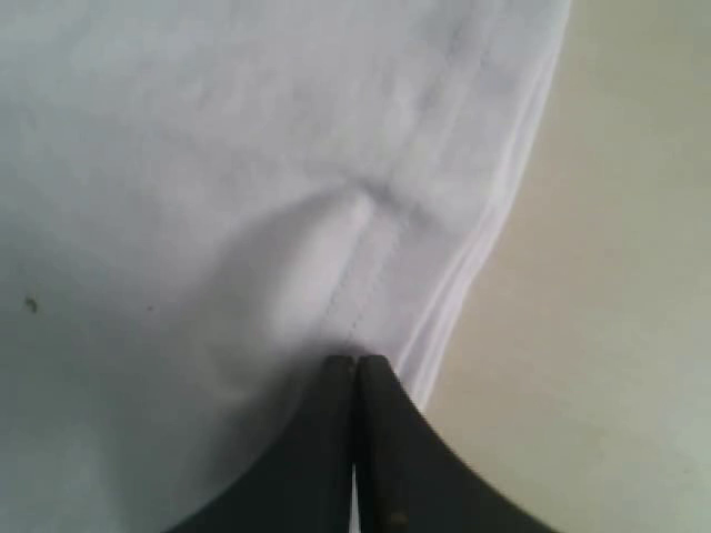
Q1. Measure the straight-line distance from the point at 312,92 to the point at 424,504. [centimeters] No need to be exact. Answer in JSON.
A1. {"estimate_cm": 9}

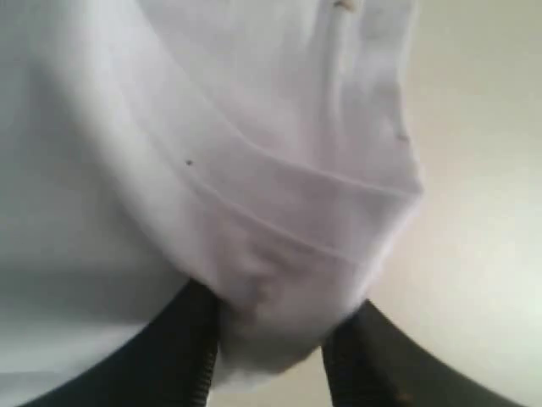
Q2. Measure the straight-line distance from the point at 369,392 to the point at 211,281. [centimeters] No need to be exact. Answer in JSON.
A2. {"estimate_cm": 5}

